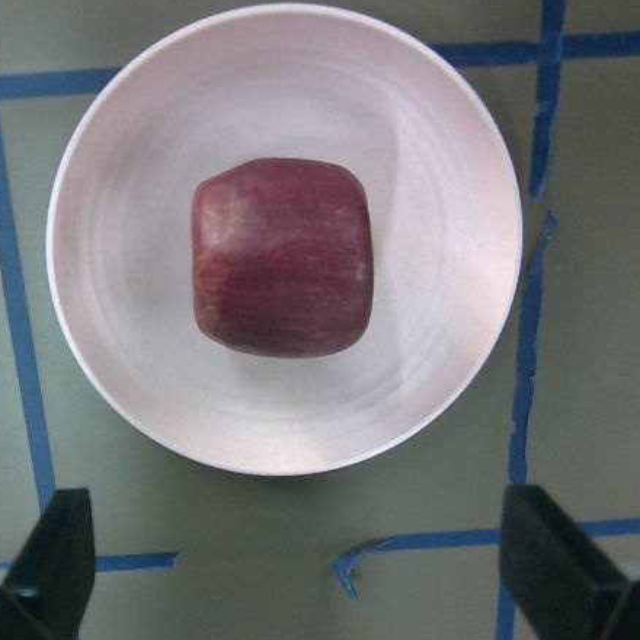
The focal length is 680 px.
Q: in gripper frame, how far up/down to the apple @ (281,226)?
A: up 6.1 cm
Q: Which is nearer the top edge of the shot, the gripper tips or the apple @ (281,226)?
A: the apple @ (281,226)
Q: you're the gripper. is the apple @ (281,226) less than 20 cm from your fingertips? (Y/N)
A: Y
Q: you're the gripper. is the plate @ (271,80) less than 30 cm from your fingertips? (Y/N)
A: Y
